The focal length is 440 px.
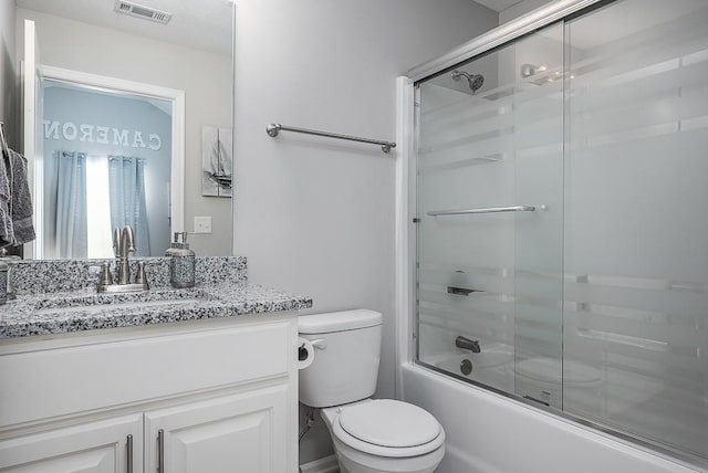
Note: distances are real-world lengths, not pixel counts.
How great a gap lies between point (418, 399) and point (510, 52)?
1537 mm

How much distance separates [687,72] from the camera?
4.08 feet

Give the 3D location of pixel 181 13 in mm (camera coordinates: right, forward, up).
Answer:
(-645, 1646, 836)

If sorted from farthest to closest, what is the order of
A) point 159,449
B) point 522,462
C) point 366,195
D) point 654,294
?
point 366,195 → point 522,462 → point 654,294 → point 159,449

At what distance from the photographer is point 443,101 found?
204 cm

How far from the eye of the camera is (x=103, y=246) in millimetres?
1505

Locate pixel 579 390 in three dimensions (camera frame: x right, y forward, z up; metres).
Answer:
(0.75, 1.46, -0.51)

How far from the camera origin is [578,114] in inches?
58.3

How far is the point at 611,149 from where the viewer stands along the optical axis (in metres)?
1.39

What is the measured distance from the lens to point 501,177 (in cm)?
173

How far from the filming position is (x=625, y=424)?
135 cm

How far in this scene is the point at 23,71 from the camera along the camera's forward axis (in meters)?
1.38

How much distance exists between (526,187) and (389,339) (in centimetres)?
99

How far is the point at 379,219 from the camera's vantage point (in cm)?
212

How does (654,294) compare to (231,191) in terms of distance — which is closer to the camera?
(654,294)

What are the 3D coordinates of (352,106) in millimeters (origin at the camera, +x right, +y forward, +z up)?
(-8, 2045, 606)

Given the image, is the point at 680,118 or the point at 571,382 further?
the point at 571,382

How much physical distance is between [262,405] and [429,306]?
3.45ft

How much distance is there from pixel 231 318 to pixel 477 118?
50.8 inches

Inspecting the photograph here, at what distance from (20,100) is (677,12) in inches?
78.8

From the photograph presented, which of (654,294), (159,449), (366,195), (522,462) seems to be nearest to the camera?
(159,449)

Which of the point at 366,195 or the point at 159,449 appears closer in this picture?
the point at 159,449

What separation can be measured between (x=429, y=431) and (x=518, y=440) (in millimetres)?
352
